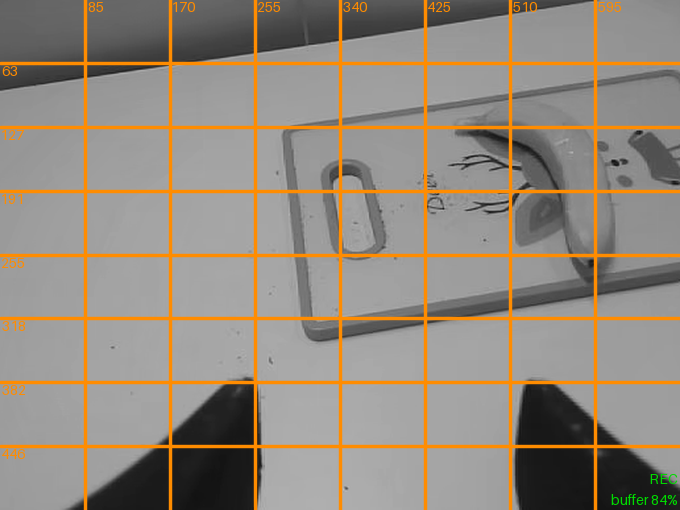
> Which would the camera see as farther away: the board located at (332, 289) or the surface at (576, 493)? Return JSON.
{"result": "board located at (332, 289)"}
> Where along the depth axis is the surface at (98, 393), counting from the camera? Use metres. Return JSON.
{"result_m": 0.414}
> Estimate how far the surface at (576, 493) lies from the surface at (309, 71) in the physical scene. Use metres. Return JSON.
{"result_m": 0.589}
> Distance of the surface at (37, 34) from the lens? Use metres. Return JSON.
{"result_m": 0.662}
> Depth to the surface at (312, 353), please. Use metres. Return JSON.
{"result_m": 0.417}
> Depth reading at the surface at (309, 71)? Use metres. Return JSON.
{"result_m": 0.634}
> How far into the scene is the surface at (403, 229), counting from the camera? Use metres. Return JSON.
{"result_m": 0.477}
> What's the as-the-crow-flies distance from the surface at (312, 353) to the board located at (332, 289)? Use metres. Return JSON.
{"result_m": 0.050}
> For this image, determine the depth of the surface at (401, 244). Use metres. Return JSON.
{"result_m": 0.467}
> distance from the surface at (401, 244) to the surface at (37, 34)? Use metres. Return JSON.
{"result_m": 0.446}
